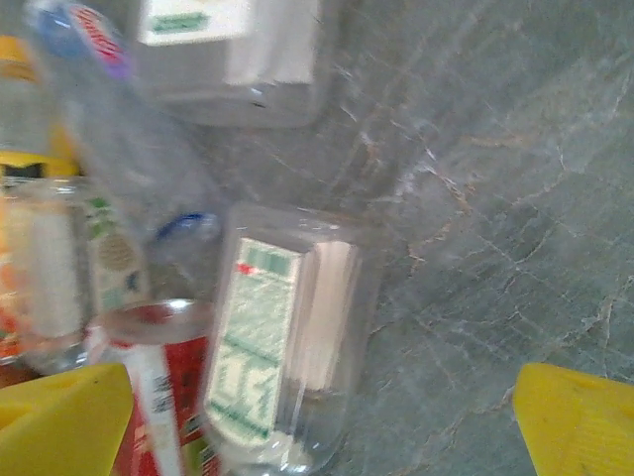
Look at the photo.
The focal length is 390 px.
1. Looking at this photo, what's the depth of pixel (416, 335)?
6.9 inches
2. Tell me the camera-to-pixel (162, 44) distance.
6.7 inches
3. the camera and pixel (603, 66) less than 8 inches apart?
Yes
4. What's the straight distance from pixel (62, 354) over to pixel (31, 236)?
2.7 inches
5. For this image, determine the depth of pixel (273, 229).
5.5 inches
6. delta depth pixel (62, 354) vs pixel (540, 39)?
2.4 inches
